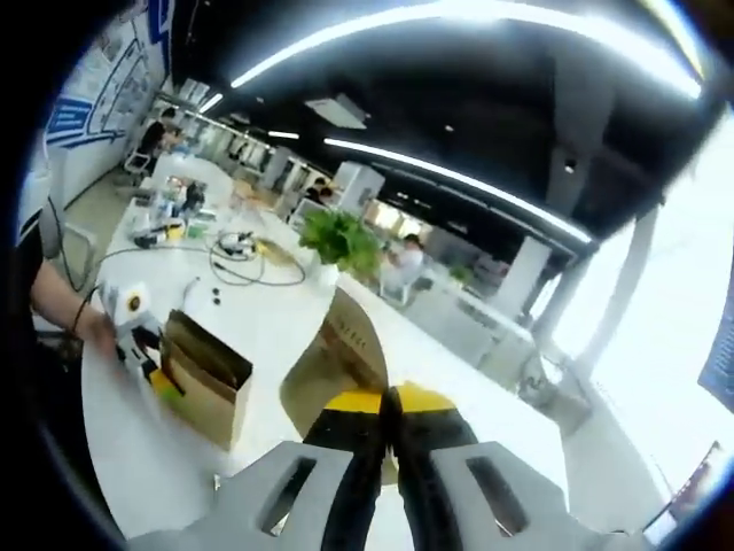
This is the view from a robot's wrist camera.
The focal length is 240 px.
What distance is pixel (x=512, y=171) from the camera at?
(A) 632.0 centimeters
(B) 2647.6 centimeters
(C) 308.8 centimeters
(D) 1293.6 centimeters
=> (C) 308.8 centimeters
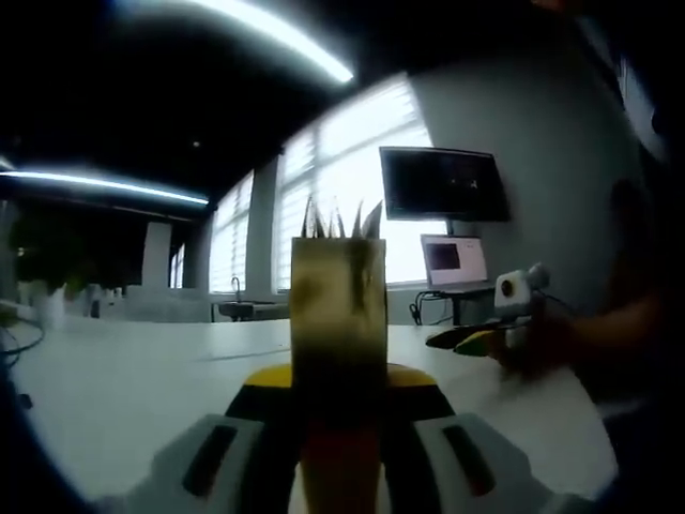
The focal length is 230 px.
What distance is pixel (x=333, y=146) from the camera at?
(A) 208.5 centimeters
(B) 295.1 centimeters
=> (A) 208.5 centimeters
